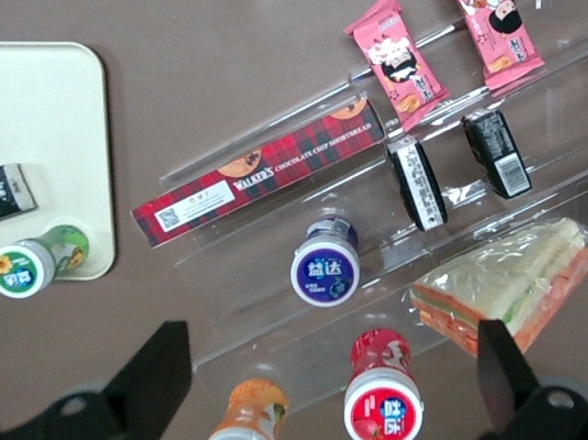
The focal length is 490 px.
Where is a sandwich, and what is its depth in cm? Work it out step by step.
Position in the image: (514, 279)
Edge pixels: (490, 243), (533, 340)
Apparent size = √((533 - 490)² + (340 - 243)²) = 106 px
Real size ≈ 7.8 cm
Depth = focal length × real size / apparent size = 490 × 7.8 / 106 = 36.1 cm
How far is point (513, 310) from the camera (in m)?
0.32
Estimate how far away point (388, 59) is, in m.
0.47
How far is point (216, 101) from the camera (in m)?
0.54
